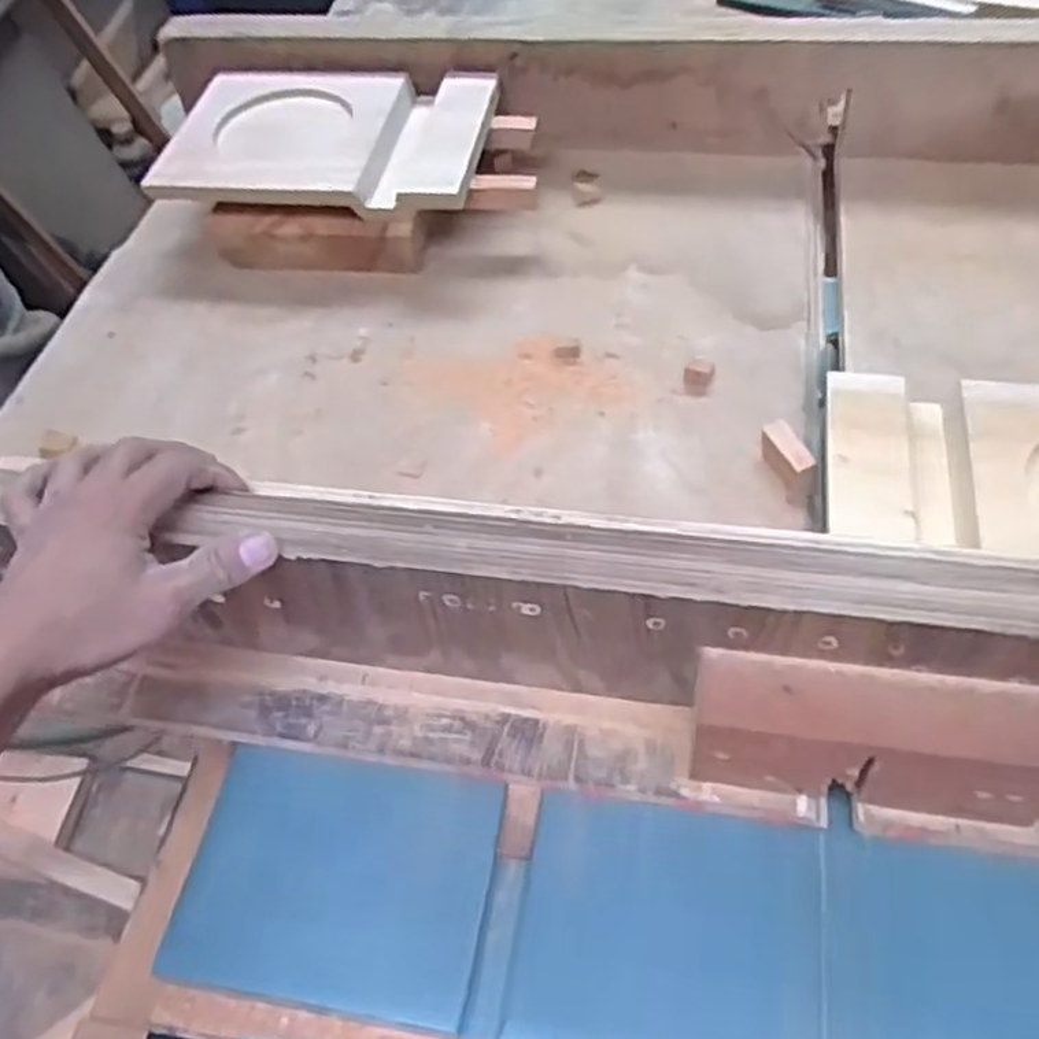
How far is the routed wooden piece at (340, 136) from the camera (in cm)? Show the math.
Endpoints: (165, 145), (484, 143)
Real span ≈ 25.7 cm
Apparent span = √((484 - 165)² + (145 - 143)²) = 319 px
Focal length ≈ 940 px
Distance from the camera = focal length × real span / apparent span = 940 × 25.7 / 319 = 75.7 cm
